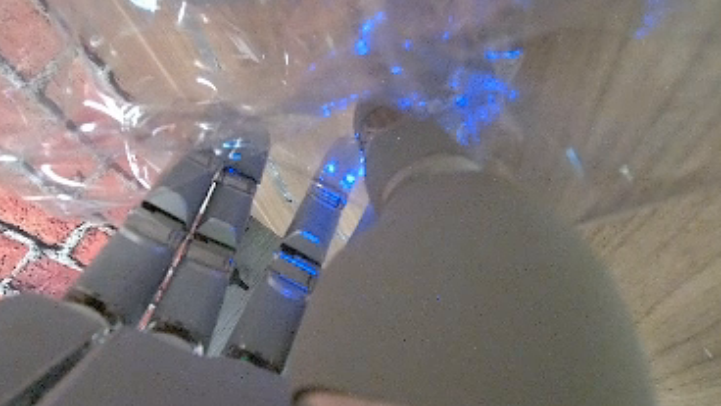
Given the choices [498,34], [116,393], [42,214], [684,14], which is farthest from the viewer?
[42,214]

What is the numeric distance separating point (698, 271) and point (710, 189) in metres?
0.038

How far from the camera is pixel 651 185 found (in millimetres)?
141

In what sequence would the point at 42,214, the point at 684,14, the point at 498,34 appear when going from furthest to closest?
the point at 42,214 > the point at 498,34 > the point at 684,14

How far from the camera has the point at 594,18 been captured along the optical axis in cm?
11.2

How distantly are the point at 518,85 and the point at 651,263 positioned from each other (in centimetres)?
8.0

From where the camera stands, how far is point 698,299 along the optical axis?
0.548 ft

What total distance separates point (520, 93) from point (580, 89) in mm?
16

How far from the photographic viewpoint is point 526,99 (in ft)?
0.455

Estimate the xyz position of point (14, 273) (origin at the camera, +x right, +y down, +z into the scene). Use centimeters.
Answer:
(-45.1, 8.2, 49.1)

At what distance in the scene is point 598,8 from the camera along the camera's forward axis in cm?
11.0

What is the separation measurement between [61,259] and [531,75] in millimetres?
631

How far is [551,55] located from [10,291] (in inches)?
25.38

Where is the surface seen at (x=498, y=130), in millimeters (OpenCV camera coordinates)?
(43, -21, 156)

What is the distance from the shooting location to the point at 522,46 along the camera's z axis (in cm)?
12.6

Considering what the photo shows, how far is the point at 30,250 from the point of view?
49.8 centimetres

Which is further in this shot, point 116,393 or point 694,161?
point 694,161

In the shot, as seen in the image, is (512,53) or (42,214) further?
(42,214)

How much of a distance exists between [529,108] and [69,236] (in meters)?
0.608

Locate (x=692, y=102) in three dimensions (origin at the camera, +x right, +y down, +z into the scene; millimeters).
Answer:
(72, -19, 116)

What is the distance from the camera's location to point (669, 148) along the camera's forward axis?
0.421ft

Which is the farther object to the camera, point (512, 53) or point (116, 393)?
point (512, 53)

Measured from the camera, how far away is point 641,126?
0.128 metres
